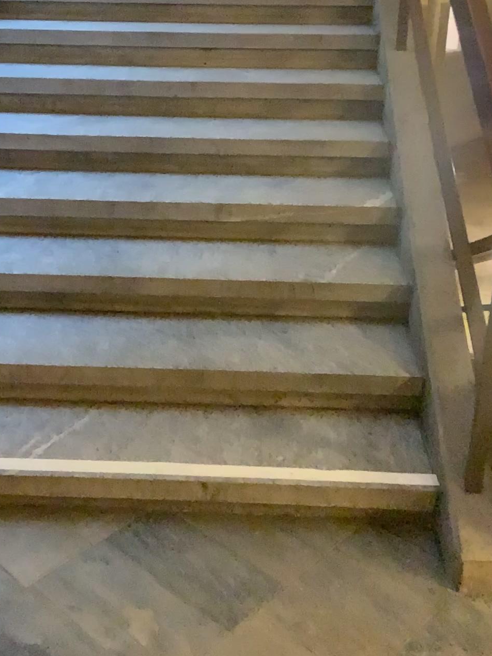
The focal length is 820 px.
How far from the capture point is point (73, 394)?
2.48 meters

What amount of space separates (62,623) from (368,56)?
264 cm

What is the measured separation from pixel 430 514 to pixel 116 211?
1.48 meters

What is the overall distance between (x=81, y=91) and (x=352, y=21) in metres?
1.32

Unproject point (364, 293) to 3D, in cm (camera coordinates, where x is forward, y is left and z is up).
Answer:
(265, -38, 11)

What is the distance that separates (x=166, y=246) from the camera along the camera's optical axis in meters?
2.81

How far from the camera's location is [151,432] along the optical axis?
238 cm

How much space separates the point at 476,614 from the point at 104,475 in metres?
0.98

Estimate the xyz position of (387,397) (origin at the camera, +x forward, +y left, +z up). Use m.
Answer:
(2.46, -0.42, -0.21)

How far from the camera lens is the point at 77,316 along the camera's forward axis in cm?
266

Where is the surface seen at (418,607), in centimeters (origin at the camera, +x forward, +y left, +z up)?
(200, -41, -66)

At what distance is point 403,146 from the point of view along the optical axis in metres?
2.86

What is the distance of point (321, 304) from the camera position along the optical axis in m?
2.66

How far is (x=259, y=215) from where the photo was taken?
290 centimetres

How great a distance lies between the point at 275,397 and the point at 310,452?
0.24m

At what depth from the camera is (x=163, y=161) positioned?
313 centimetres

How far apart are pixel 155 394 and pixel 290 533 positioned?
58cm

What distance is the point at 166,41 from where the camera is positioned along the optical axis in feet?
11.9
